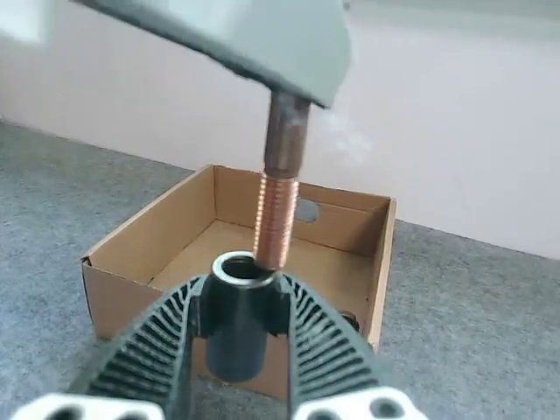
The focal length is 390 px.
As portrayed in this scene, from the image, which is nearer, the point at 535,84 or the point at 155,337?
the point at 155,337

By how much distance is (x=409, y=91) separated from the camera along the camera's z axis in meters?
0.399

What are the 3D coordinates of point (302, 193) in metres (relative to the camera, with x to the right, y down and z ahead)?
(0.016, -0.016, 0.382)

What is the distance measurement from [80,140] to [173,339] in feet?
2.073

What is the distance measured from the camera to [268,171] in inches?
3.81

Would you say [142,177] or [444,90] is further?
[142,177]

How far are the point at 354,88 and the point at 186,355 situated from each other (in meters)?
0.378

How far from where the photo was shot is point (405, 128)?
41.6 centimetres

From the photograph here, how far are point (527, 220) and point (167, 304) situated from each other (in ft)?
1.338

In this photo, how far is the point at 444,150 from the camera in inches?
16.11

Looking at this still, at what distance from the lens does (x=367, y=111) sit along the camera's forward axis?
42.5 centimetres

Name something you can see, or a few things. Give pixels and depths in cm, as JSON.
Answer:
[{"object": "upright sleeve", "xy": [238, 337], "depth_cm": 11.5}]

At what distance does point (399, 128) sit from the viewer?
41.8cm

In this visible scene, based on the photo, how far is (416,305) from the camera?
1.071ft

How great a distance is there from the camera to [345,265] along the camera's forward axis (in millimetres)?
364

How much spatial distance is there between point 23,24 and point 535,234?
732mm

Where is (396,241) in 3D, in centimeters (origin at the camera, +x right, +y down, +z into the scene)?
(11.7, 3.3, 41.4)

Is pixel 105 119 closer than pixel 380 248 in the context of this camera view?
No
